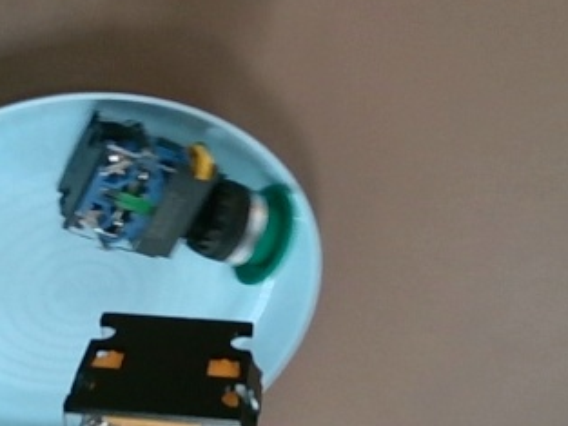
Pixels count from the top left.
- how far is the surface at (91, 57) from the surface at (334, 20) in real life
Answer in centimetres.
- 8 cm.
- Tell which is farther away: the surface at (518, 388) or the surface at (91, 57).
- The surface at (518, 388).
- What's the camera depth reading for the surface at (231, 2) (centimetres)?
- 23 cm.
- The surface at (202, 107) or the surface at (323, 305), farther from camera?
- The surface at (323, 305).
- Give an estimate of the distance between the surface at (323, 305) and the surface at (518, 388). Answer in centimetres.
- 16 cm.
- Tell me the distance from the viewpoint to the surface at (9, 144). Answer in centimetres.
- 22 cm.
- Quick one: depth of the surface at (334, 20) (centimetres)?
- 25 cm.
